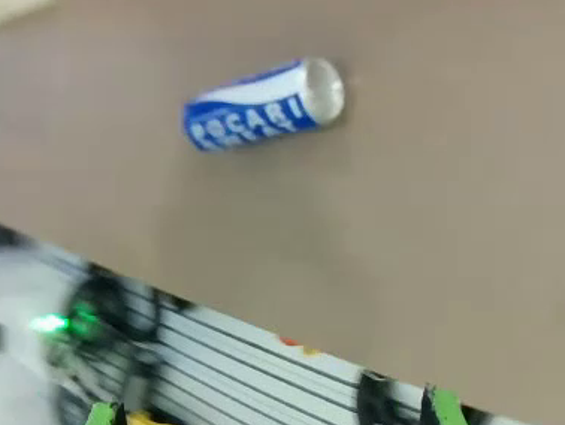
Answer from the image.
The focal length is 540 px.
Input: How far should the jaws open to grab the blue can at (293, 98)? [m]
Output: I'd put it at 0.049 m.
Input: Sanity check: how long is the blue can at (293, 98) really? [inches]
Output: Somewhere around 5.4 in.
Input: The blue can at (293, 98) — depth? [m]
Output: 0.383 m, roughly.
